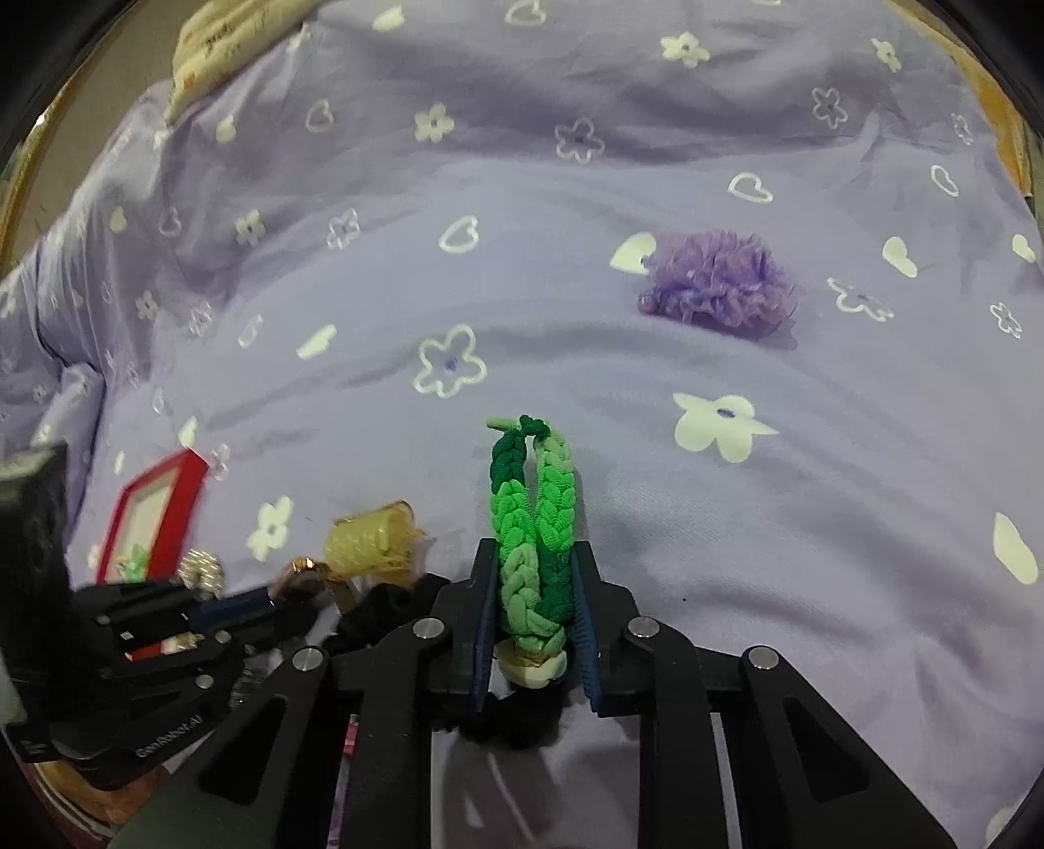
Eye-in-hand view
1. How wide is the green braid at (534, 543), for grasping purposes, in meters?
0.023 m.
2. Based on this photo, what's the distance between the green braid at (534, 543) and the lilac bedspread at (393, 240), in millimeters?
314 mm.
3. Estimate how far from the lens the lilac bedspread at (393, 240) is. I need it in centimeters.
30.9 cm.
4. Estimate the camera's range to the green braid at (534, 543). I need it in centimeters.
11.6 cm.
